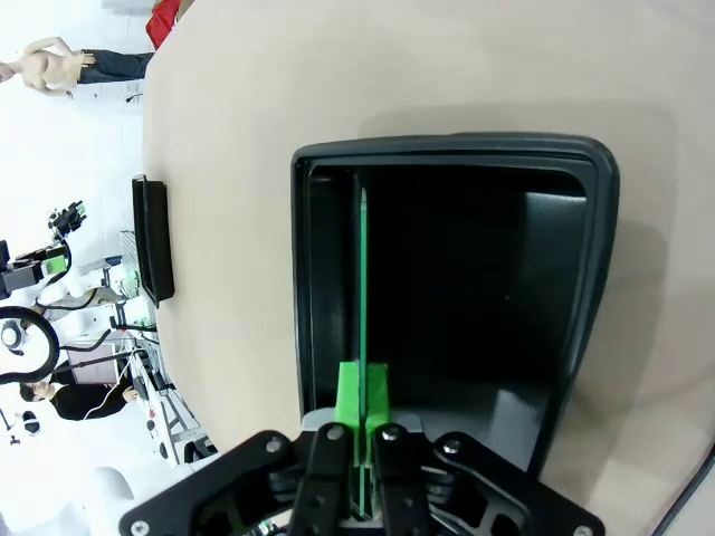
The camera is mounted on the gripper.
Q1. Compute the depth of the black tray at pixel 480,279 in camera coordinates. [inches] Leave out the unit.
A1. 5.7

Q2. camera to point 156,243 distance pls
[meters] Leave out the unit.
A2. 0.499

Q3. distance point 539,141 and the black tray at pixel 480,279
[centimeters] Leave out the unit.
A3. 6.6

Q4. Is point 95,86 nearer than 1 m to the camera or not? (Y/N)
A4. N.

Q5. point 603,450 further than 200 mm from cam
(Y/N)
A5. N.

